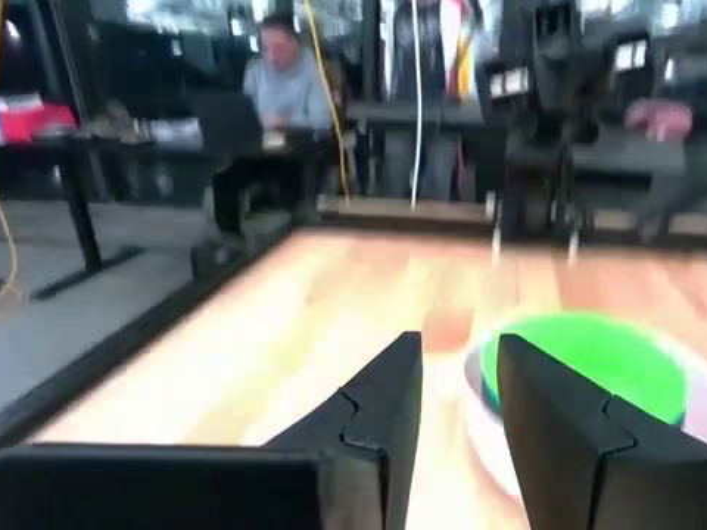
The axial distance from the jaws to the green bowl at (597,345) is 161 millimeters.
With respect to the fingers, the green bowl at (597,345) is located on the right.
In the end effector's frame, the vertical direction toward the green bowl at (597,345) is down.
